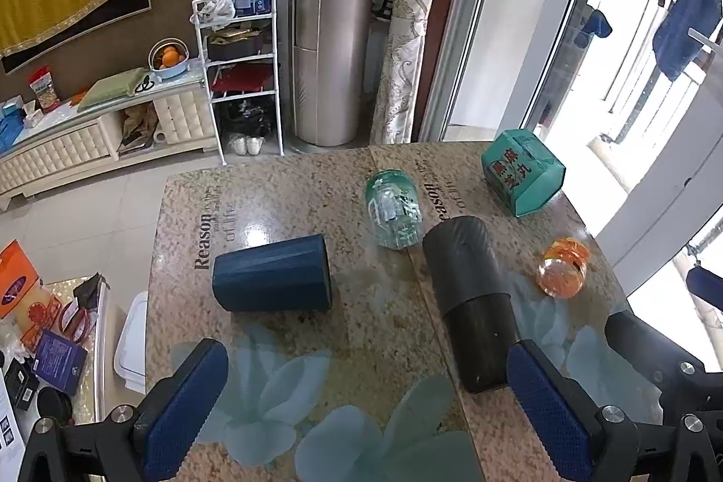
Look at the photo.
**Question:** What's the distance from my viewpoint to the green box at <526, 175>?
**Answer:** about 393 mm

**Question:** how wide the black tumbler at <471, 296> is?
**Answer:** about 66 mm

**Question:** How far from the black tumbler at <471, 296> is the green box at <526, 175>?
**Answer:** about 200 mm

